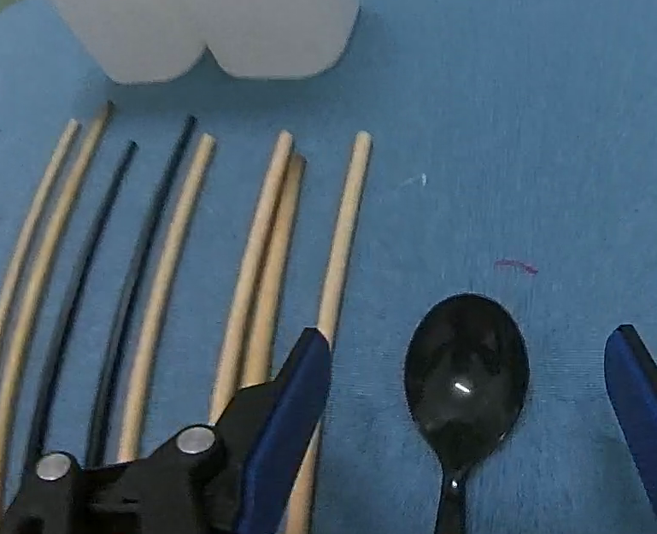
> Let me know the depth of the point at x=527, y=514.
12.9cm
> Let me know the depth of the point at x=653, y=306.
14.0cm
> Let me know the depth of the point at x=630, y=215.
15.4cm
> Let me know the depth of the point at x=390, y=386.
15.6cm
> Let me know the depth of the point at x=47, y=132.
26.2cm
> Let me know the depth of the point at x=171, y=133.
22.9cm
